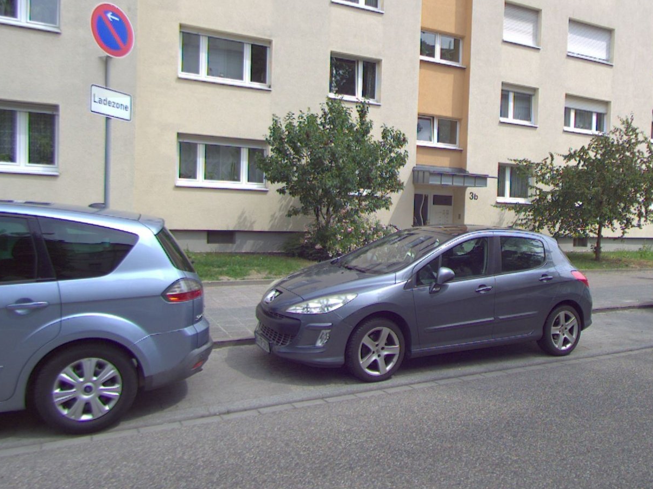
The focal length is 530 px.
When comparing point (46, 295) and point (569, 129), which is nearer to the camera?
point (46, 295)

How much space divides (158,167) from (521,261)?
1103cm

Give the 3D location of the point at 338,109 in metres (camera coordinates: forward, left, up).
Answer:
(13.84, -0.33, 3.38)

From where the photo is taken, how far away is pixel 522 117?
62.2 ft

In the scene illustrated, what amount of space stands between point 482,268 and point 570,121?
55.1ft

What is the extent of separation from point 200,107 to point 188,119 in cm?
44

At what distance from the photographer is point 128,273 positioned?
167 inches

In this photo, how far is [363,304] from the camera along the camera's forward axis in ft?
17.1

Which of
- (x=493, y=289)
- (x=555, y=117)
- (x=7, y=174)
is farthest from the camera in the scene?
(x=555, y=117)

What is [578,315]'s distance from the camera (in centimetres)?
647

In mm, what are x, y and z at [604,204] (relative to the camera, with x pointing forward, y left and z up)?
(15457, -8512, 1161)

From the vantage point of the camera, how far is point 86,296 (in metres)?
4.09

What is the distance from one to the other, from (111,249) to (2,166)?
340 inches

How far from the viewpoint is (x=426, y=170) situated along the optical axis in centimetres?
1622

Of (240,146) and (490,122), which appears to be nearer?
(240,146)

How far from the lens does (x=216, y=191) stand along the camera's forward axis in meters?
15.2

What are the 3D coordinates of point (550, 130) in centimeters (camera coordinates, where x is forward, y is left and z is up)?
(1926, -847, 415)

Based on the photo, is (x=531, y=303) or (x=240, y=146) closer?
(x=531, y=303)

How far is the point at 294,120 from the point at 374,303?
11.3 m

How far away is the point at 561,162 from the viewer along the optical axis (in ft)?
64.0

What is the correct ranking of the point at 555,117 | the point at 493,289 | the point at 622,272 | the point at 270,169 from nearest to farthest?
the point at 493,289 → the point at 270,169 → the point at 622,272 → the point at 555,117

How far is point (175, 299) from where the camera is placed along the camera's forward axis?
14.4 feet

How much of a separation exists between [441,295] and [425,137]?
1587 centimetres
